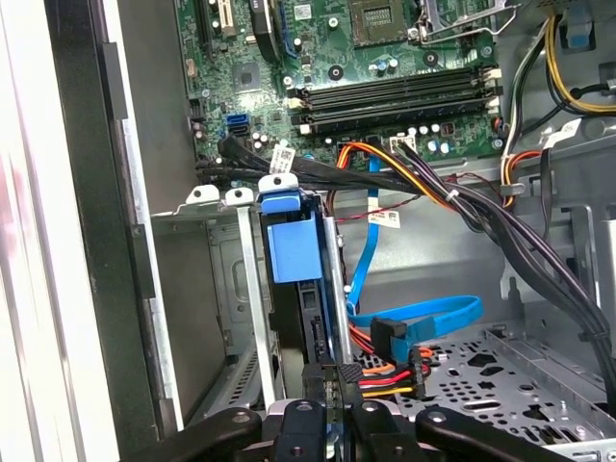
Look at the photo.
[request] Point to the drive cage, then give the depth in cm.
[reply] [226, 289], 32.9 centimeters
[request] Could you check which is nearer to the camera, the spot at [325, 266] or the spot at [488, 191]?
[reply] the spot at [325, 266]
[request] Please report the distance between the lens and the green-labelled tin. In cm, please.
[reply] no green-labelled tin in this image
[request] Please tell me the depth of the spot at [118, 321] as seen from the camera. In cm, please.
[reply] ~15.8 centimeters
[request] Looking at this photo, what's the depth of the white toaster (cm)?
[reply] not in view
